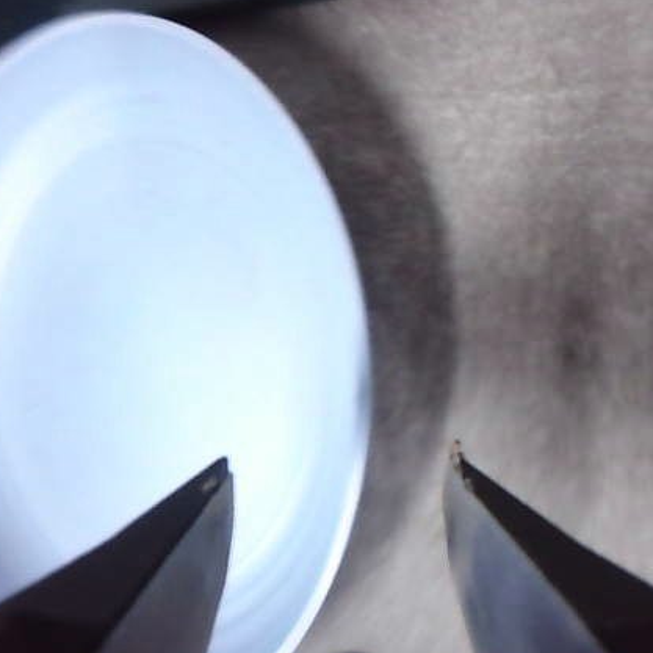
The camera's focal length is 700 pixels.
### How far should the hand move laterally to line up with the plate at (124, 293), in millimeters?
Left: 68 millimeters

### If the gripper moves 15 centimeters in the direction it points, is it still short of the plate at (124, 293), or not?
Nope

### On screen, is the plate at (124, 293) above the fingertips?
Yep

